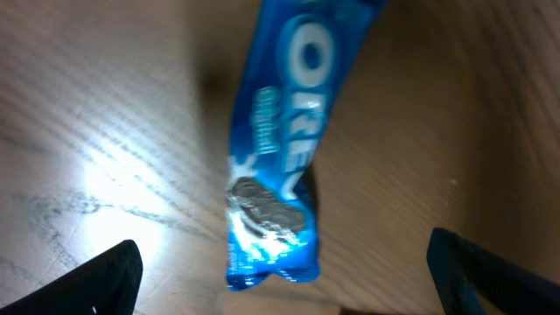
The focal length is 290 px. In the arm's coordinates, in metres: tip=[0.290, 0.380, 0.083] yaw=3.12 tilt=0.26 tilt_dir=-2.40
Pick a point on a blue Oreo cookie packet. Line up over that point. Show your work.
Blue Oreo cookie packet: pixel (273, 166)
Spot straight below the gripper: (255, 189)
Gap right in the image ≈ 0.009 m
Gap up in the image ≈ 0.014 m
Image right, in the arm's axes = (cos(yaw), sin(yaw)) = (cos(3.12), sin(3.12)) = (-1.000, 0.022)
Image up, in the arm's axes = (-sin(yaw), cos(yaw)) = (-0.022, -1.000)
Move = gap right × image right + gap up × image up = 0.009 × (-1.000, 0.022) + 0.014 × (-0.022, -1.000) = (-0.009, -0.014) m
Target = tip + move = (0.290, 0.380) + (-0.009, -0.014) = (0.281, 0.366) m
Distance to move = √((-0.009)² + (-0.014)²) = 0.017 m
Lined up before the move (within 0.02 m)? 0.017 < 0.02, so yes
